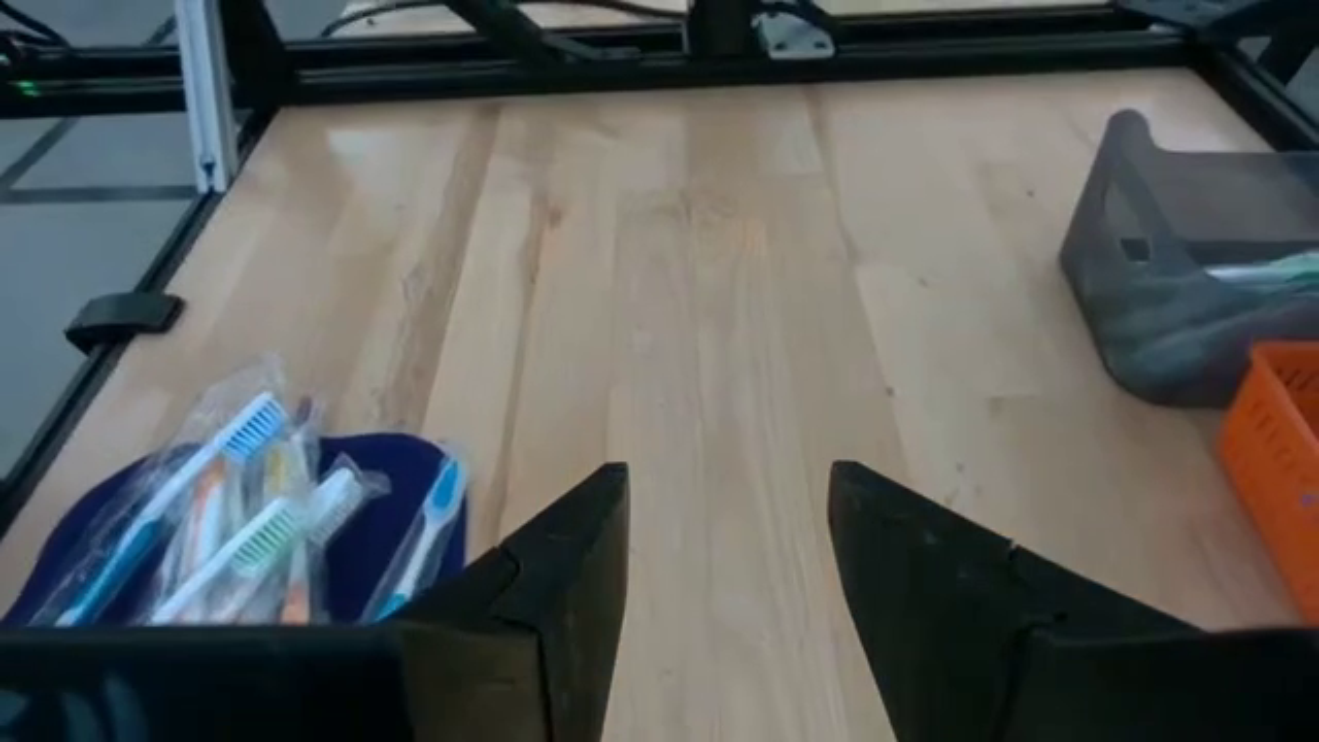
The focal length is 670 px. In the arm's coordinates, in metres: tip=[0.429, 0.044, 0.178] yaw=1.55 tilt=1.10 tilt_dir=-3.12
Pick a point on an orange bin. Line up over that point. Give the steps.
Orange bin: pixel (1270, 425)
Going straight down, the gripper lands: below the image
Offset right in the image ≈ 0.225 m
Offset up in the image ≈ 0.104 m
Image right, in the arm's axes = (cos(yaw), sin(yaw)) = (cos(1.55), sin(1.55)) = (0.021, 1.000)
Image up, in the arm's axes = (-sin(yaw), cos(yaw)) = (-1.000, 0.021)
Move = offset right × image right + offset up × image up = 0.225 × (0.021, 1.000) + 0.104 × (-1.000, 0.021) = (-0.099, 0.227) m
Target = tip + move = (0.429, 0.044) + (-0.099, 0.227) = (0.330, 0.271) m
Distance to move = √((-0.099)² + 0.227²) = 0.248 m
Already lined up (within 0.02 m)? 0.248 ≥ 0.02, so no
